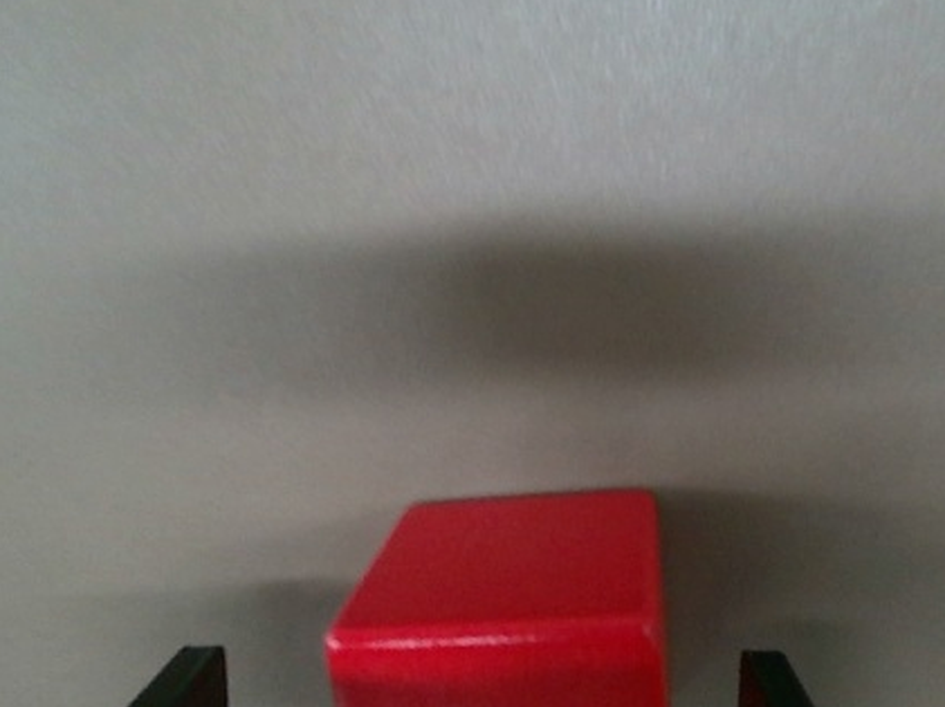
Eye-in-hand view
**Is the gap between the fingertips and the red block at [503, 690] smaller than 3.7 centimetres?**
No

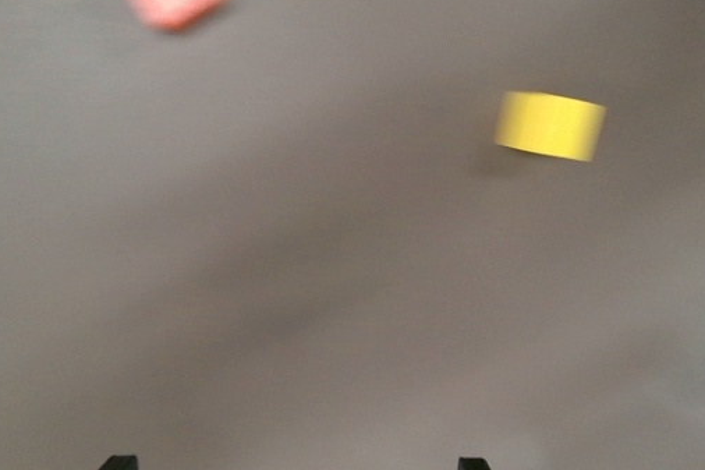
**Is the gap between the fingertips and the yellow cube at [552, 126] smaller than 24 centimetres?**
No

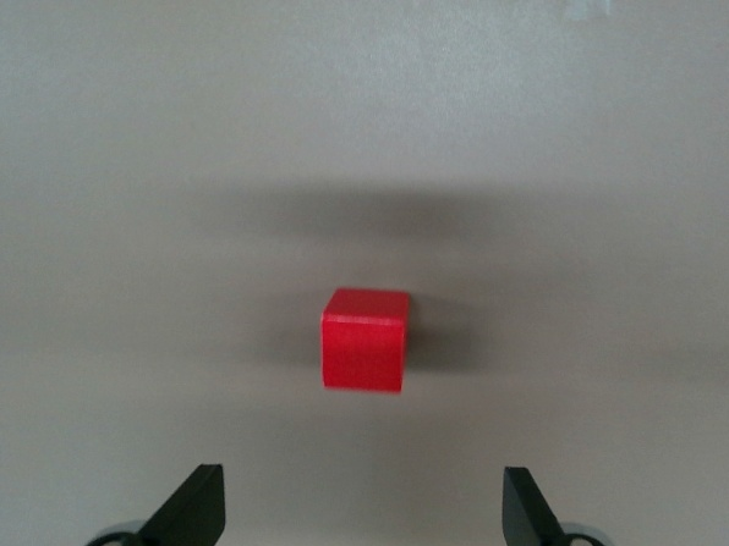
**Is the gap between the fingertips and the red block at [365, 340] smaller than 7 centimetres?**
No

